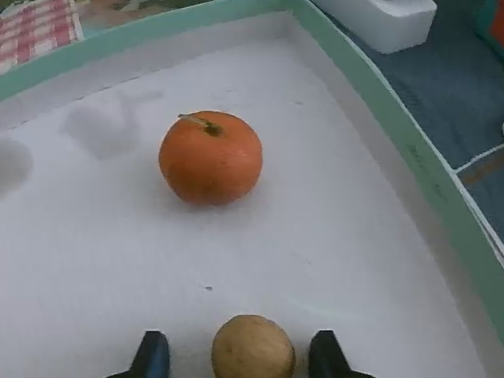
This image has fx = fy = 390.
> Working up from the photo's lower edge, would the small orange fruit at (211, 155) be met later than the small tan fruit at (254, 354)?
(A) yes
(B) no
A
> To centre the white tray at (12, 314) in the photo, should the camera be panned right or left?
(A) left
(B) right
A
